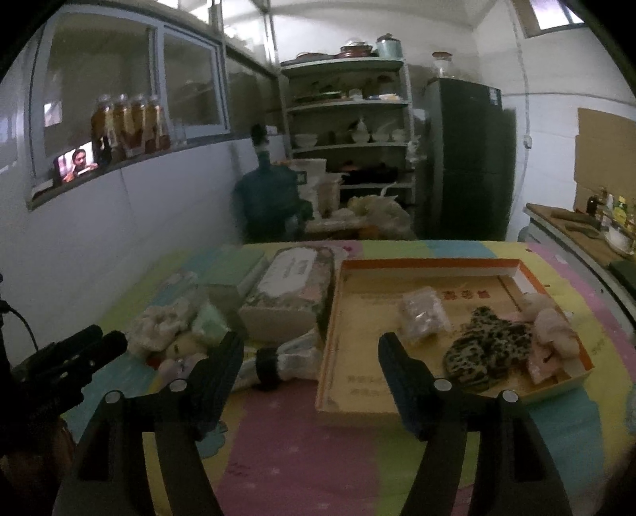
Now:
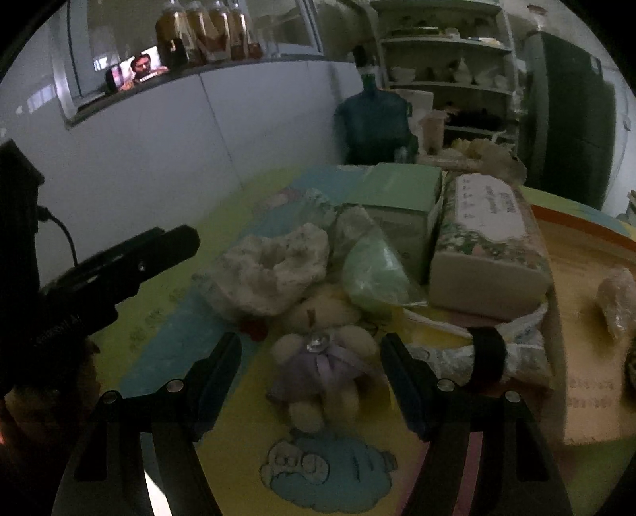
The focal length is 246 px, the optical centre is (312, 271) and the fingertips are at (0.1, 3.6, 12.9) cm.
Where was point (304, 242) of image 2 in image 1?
[175, 309]
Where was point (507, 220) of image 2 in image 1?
[293, 280]
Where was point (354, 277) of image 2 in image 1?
[195, 327]
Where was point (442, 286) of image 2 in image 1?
[251, 328]
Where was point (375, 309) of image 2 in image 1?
[210, 344]
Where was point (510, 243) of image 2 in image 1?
[284, 296]
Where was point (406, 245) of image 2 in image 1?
[231, 306]
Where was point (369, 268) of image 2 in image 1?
[201, 322]
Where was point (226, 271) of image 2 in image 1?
[136, 328]
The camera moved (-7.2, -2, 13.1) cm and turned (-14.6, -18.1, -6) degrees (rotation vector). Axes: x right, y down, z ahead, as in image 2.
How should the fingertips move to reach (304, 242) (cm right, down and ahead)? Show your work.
In image 1: (175, 309)
Lens distortion: too large to triangulate
Estimated depth ≈ 17.2 cm
Right of the camera = (x - centre x) · depth / focal length = (304 - 312) · 17.2 / 246 = -0.6 cm
Down from the camera = (y - centre y) · depth / focal length = (242 - 271) · 17.2 / 246 = -2.0 cm
From the fingertips = (right, down, depth) - fingertips = (-0.6, -2.0, 17.2) - (0.1, 3.6, 12.9) = (-0.7, -5.6, 4.3) cm
Would the fingertips close on that exact spot? no
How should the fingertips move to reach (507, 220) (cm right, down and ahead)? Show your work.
In image 1: (293, 280)
Lens distortion: too large to triangulate
Estimated depth ≈ 12.9 cm
Right of the camera ≈ 13.7 cm
Down from the camera ≈ -3.6 cm
From the fingertips = (right, down, depth) - fingertips = (13.7, -3.6, 12.9) - (0.1, 3.6, 12.9) = (13.6, -7.2, 0.0) cm
Would the fingertips close on that exact spot? no
